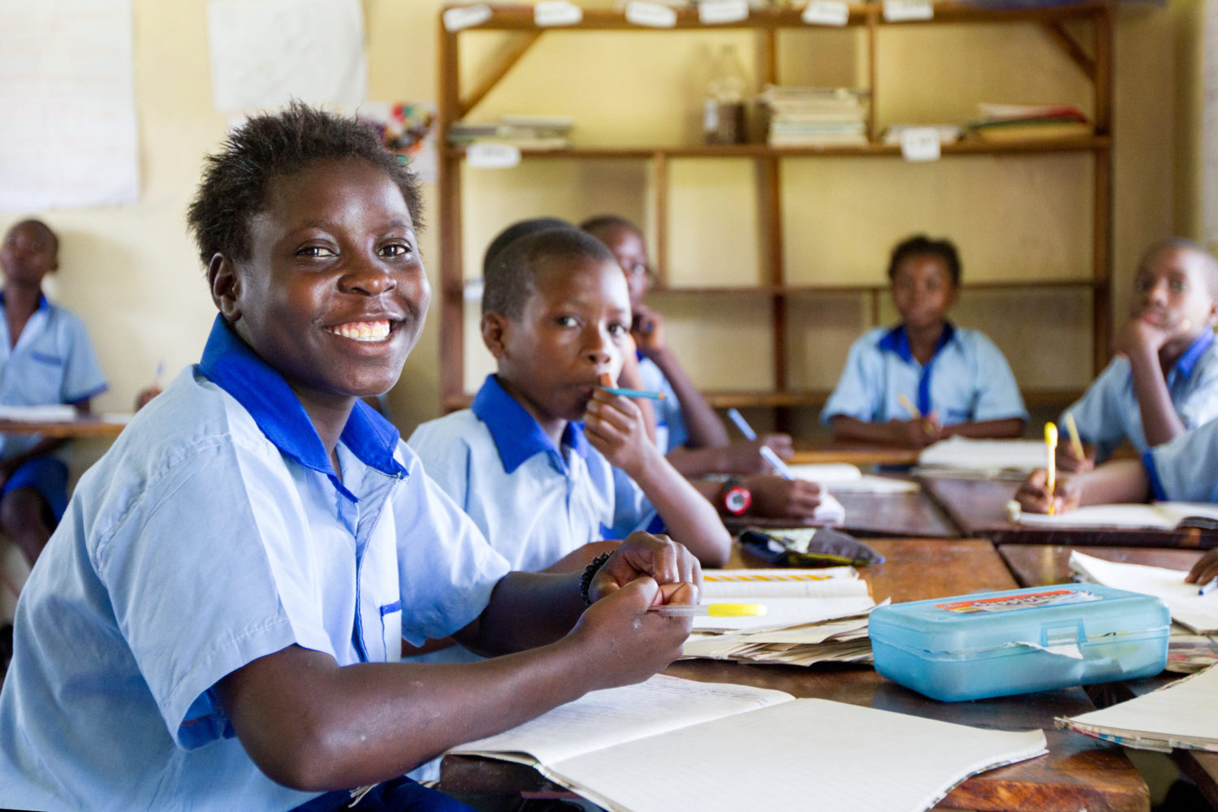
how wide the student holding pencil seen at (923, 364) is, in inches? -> 13.6 in
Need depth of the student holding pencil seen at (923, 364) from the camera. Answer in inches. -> 137.1 in
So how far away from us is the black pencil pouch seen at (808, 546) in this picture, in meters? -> 1.760 m
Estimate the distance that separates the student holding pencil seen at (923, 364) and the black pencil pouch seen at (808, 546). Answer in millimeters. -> 1800 mm
